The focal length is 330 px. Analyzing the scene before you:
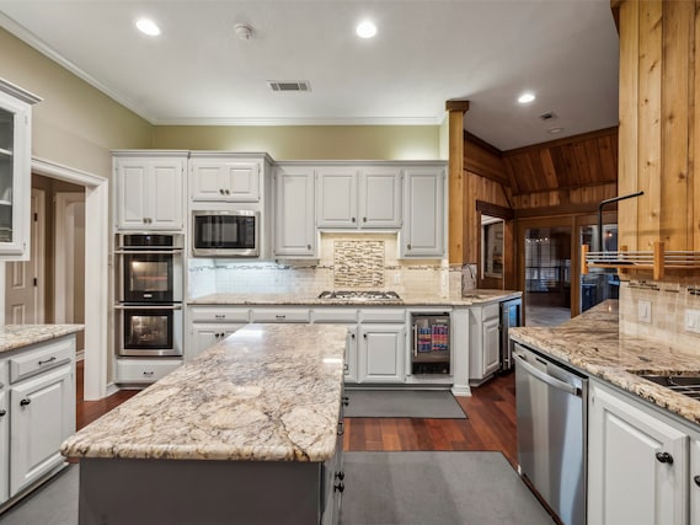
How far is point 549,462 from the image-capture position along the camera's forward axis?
5.82ft

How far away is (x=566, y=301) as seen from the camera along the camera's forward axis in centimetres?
480

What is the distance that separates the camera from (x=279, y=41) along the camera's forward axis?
2622mm

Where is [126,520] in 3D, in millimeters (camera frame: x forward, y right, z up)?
(858, -573, -662)

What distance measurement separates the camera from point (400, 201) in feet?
12.4

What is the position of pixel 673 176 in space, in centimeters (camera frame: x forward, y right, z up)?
(170, 168, 45)

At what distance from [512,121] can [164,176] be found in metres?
4.07

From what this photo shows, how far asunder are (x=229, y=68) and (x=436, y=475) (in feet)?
12.0

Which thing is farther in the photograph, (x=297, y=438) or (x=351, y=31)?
(x=351, y=31)

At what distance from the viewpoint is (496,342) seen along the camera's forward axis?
379 centimetres

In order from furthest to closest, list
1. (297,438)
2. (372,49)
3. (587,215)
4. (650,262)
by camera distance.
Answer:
(587,215)
(372,49)
(650,262)
(297,438)

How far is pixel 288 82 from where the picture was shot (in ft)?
10.7

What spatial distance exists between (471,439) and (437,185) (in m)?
2.54

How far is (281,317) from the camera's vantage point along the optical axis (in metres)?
3.47

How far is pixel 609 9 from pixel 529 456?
298cm

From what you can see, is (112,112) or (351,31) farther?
(112,112)

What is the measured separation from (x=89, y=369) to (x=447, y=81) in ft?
14.8

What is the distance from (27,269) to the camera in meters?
4.04

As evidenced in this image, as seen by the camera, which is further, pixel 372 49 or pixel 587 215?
pixel 587 215

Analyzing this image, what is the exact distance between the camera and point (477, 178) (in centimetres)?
464

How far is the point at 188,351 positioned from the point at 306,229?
1.81m

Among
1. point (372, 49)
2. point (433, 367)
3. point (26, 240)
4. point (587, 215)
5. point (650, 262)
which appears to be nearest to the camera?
point (650, 262)

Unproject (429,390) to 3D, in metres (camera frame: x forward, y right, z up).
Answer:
(3.51, 0.85, -1.36)
